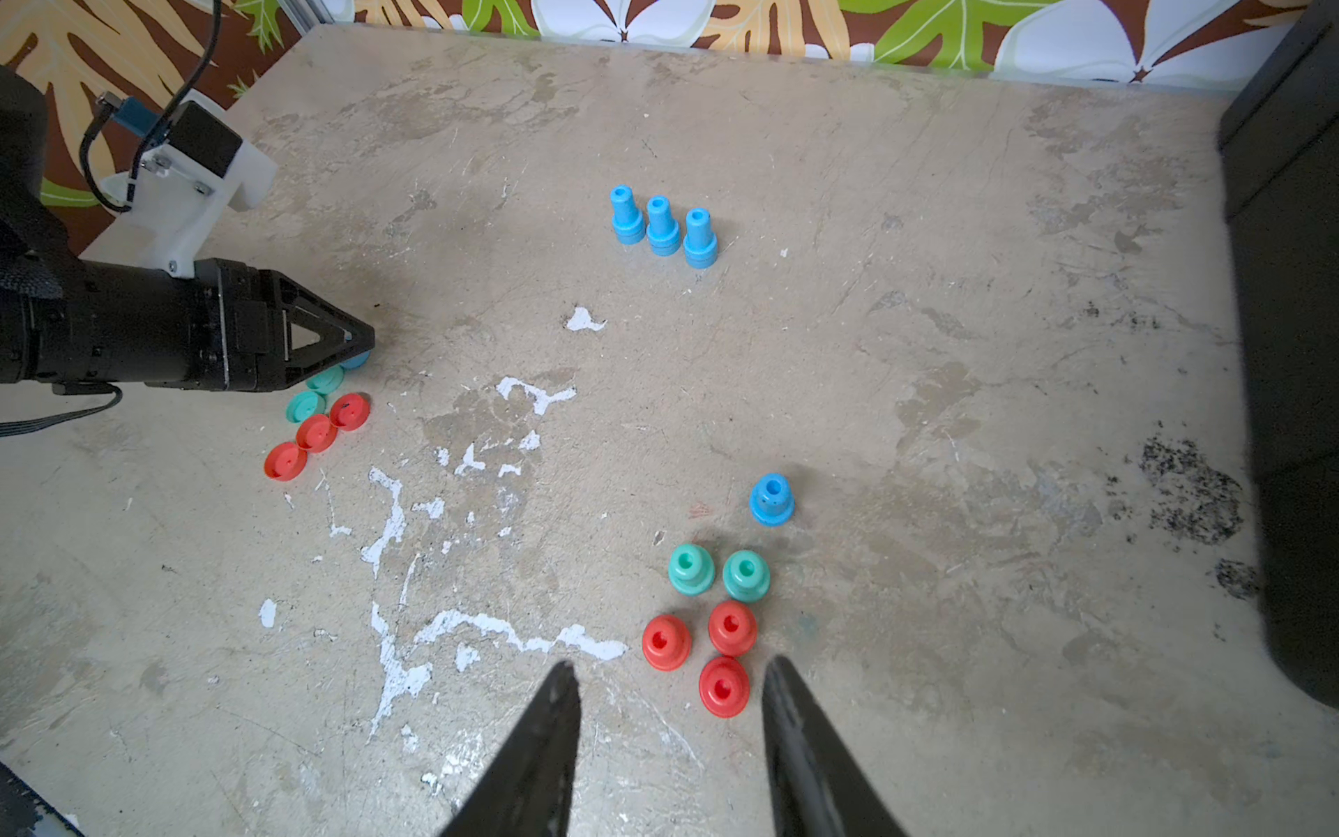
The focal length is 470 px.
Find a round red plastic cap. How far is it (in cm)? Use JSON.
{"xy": [667, 640], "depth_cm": 23.1}
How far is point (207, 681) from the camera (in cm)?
28.9
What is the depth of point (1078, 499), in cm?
26.6
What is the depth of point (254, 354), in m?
0.266
